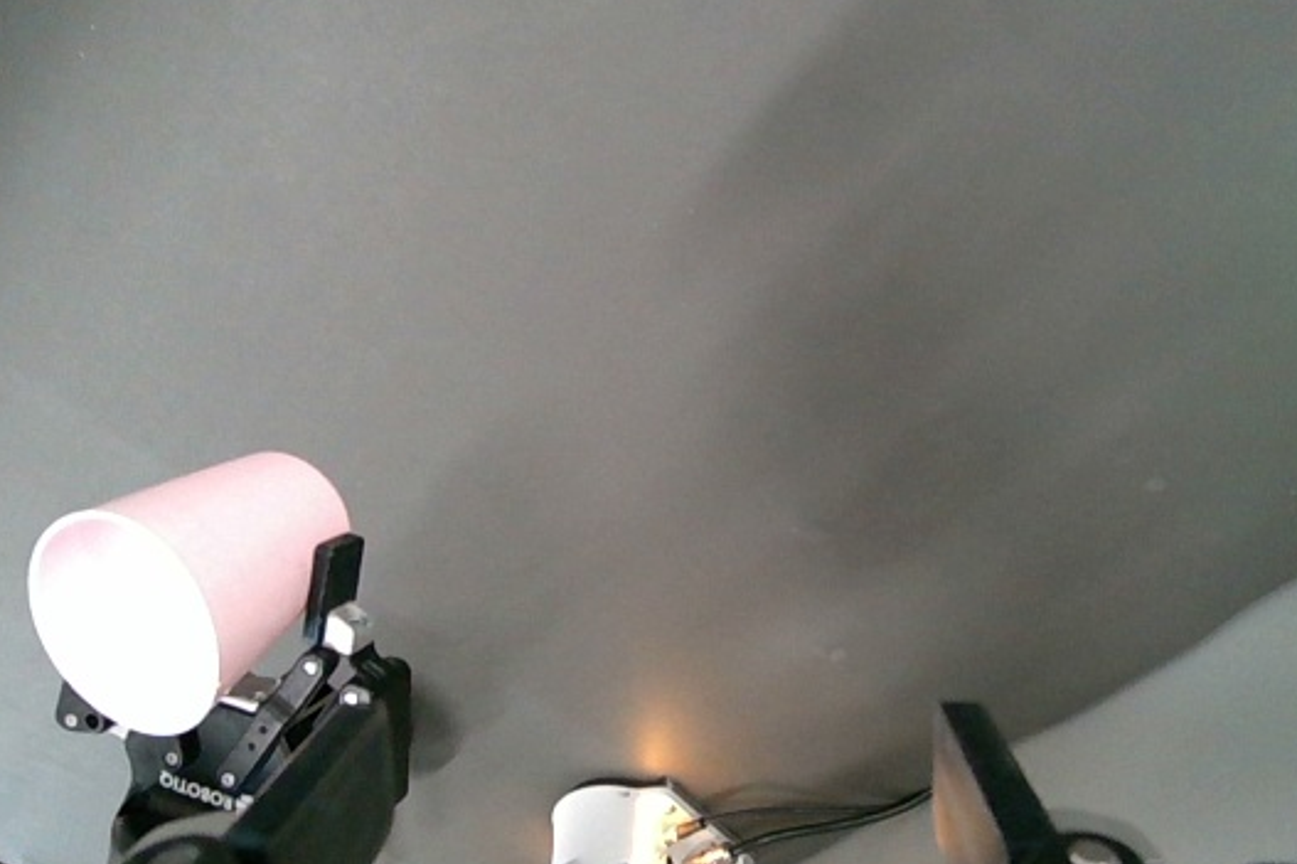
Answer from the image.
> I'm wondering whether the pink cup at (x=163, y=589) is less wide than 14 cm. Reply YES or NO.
YES
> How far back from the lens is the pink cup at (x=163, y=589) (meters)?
0.313 m
